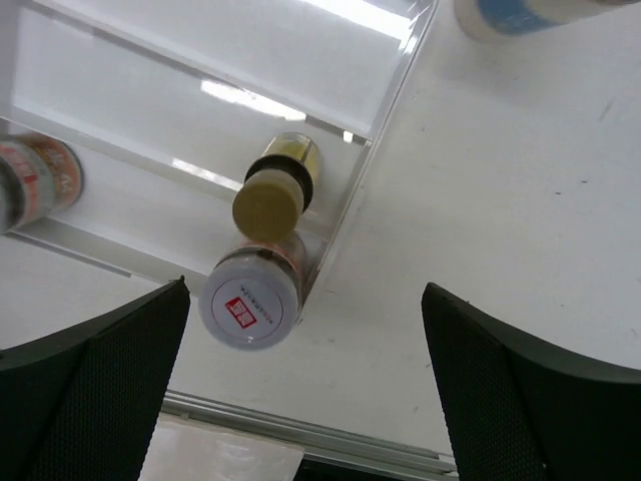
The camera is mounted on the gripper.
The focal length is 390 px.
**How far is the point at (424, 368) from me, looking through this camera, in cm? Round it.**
about 39 centimeters

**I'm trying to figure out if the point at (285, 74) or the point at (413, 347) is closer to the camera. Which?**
the point at (285, 74)

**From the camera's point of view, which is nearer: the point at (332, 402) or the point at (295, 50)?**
the point at (295, 50)

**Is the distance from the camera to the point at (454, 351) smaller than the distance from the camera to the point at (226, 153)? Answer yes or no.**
yes

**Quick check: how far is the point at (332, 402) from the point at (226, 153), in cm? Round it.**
about 27 centimeters

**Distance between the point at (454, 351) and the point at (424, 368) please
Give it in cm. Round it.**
about 30 centimeters

